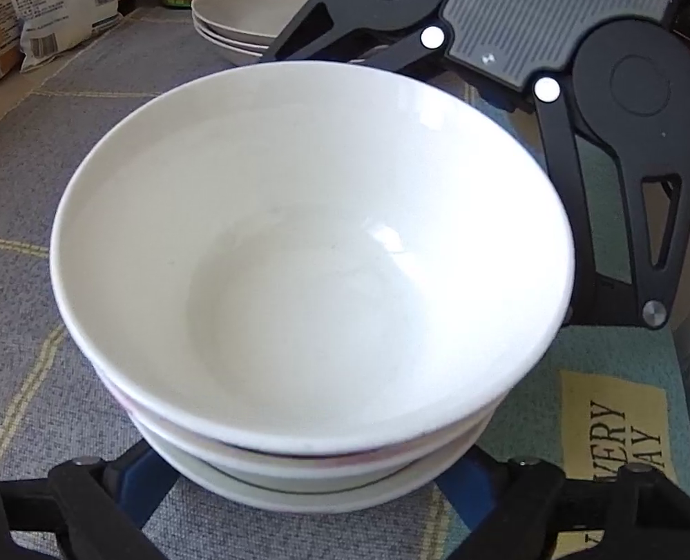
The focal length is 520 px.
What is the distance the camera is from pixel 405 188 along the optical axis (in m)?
0.14

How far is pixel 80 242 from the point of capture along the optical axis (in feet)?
0.31

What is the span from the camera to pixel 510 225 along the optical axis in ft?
0.38

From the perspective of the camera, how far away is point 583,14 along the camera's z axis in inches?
4.84

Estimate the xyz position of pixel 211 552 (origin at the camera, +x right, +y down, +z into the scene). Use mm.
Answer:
(-39, 82, 136)

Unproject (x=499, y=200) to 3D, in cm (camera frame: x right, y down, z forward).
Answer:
(3.8, -2.0, 12.2)

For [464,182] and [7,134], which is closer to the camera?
[464,182]

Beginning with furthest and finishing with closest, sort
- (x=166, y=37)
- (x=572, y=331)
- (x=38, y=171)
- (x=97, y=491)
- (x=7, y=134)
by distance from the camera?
1. (x=166, y=37)
2. (x=7, y=134)
3. (x=38, y=171)
4. (x=572, y=331)
5. (x=97, y=491)

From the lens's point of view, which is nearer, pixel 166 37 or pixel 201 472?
pixel 201 472

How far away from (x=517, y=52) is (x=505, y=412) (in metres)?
0.12

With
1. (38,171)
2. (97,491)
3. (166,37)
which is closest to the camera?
(97,491)

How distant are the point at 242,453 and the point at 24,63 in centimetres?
43.6

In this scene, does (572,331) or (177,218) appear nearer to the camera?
(177,218)

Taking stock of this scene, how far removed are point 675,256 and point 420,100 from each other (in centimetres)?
8.0

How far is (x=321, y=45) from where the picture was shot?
16.2 cm

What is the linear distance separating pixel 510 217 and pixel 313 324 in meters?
0.06

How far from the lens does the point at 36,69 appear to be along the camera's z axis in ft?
1.17

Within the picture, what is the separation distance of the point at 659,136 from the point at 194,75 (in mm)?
304

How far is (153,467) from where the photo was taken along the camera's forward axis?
0.11 meters

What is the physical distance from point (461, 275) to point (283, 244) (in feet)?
0.17

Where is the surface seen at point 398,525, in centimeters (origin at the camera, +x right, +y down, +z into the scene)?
(1.7, 7.5, 14.5)

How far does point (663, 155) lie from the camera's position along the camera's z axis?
11.6 cm

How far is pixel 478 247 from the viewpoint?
12.8cm
